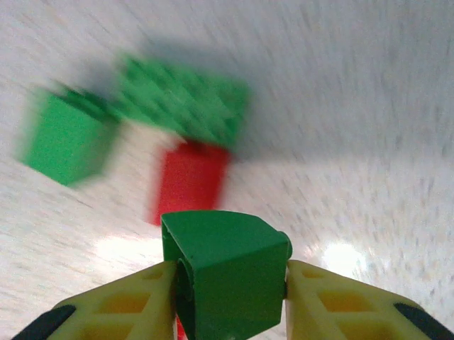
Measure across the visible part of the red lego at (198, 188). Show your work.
True size ≈ 2.9 cm
Opposite edges: (159, 180), (220, 193)
Size in pixels = √((220 - 159)² + (193 - 180)²) = 62 px
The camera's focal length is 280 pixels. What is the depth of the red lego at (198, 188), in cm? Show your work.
Distance = focal length × true size / size in pixels = 280 × 2.9 / 62 = 13.1 cm
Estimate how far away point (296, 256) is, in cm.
16.1
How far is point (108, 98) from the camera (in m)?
0.15
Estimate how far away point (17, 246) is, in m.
0.18
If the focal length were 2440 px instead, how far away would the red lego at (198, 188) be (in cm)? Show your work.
Distance = focal length × true size / size in pixels = 2440 × 2.9 / 62 = 114.1 cm
